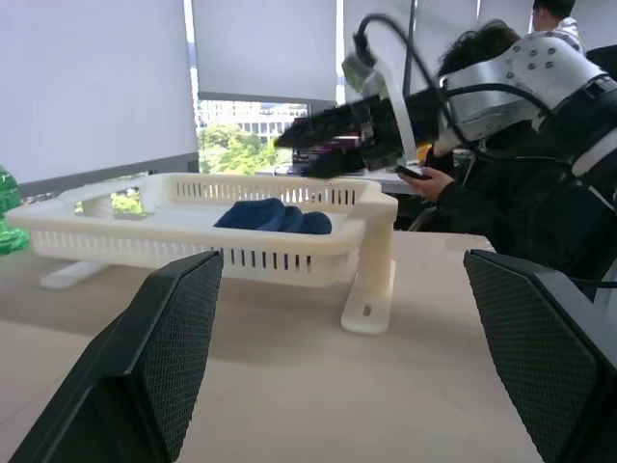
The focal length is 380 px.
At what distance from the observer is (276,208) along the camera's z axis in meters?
0.34

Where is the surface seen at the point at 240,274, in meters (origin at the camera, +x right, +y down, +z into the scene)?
(-0.053, 0.032, 0.300)

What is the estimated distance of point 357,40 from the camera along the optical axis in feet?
1.00

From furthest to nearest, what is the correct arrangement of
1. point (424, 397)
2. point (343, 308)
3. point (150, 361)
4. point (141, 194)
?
point (141, 194), point (343, 308), point (424, 397), point (150, 361)

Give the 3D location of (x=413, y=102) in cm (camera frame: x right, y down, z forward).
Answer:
(8.6, -10.7, 30.8)

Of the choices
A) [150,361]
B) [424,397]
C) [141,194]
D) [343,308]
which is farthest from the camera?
[141,194]

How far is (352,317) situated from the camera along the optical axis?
0.34 metres

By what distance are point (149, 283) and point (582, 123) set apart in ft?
1.04

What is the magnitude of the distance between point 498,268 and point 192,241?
254 mm

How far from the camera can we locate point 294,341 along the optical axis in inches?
12.41

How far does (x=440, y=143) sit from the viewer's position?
1.058 feet

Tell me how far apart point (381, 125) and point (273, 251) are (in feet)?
0.43

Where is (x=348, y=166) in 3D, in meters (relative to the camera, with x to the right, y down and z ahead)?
(0.035, -0.058, 0.326)

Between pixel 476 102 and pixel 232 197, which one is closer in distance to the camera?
pixel 476 102

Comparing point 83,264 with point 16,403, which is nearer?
point 16,403

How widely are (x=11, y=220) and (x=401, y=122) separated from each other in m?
0.36

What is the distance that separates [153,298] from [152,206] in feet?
1.65

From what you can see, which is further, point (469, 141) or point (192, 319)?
point (469, 141)

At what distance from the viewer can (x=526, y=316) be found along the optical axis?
74 mm

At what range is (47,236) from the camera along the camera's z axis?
336 mm

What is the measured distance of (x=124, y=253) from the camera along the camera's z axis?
1.063 feet

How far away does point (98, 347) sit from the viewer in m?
0.06

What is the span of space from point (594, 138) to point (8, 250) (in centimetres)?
66.8
